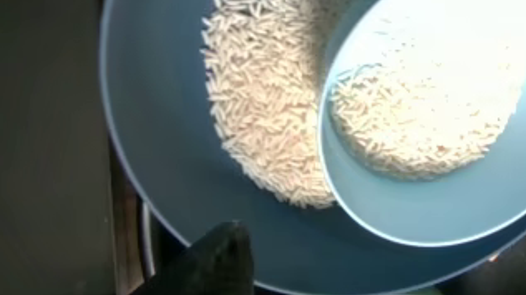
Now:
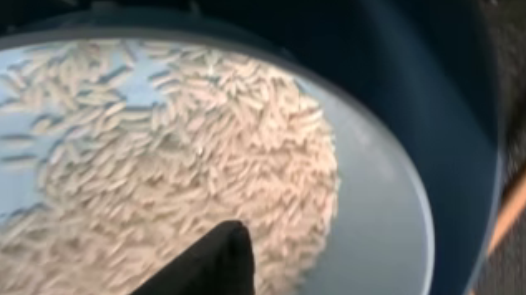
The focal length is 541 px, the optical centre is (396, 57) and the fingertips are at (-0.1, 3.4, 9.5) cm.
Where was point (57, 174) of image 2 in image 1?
[393, 48]
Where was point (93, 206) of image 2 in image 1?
[404, 71]
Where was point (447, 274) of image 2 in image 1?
out of view
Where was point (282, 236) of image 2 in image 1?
[482, 119]
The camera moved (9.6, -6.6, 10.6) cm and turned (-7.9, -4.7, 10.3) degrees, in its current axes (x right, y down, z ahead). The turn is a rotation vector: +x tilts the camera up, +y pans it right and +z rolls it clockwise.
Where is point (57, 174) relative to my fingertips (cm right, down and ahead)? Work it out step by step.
Same point in image 1: (393, 48)
Lens distortion: small
Corrected for the turn = (393, 48) rotated by (7.9, 4.7, -10.3) degrees = (429, -30)
Shift in x = 429 - 57 = 372 px
Pixels from centre = 429 - 396 = 33 px
Depth = (focal length * move right - pixels from centre * move ahead) / shift = (541 * 9.6 - 33 * 10.6) / 372 = (5193.6 - 349.8) / 372 = 4843.8 / 372 = 13.0 cm
Right of the camera ~ -8.3 cm
Down from the camera ~ 2.9 cm
Offset = (right, down, depth) - fingertips = (-8.3, 2.9, 13.0) - (-0.1, 3.4, 9.5) = (-8.2, -0.5, 3.5) cm
Is that point where the fingertips would close? no
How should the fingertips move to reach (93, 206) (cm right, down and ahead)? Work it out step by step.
Same point in image 1: (404, 71)
Lens distortion: small
Corrected for the turn = (404, 71) rotated by (7.9, 4.7, -10.3) degrees = (444, -9)
Shift in x = 444 - 93 = 351 px
Pixels from centre = 444 - 396 = 48 px
Depth = (focal length * move right - pixels from centre * move ahead) / shift = (541 * 9.6 - 48 * 10.6) / 351 = (5193.6 - 508.8) / 351 = 4684.8 / 351 = 13.3 cm
Right of the camera = (x - centre x) * depth / focal length = (93 - 396) * 13.3 / 541 = -7.4 cm
Down from the camera = (y - centre y) * depth / focal length = (206 - 57) * 13.3 / 541 = 3.7 cm
Offset = (right, down, depth) - fingertips = (-7.4, 3.7, 13.3) - (-0.1, 3.4, 9.5) = (-7.3, 0.3, 3.8) cm
Is that point where the fingertips would close? no
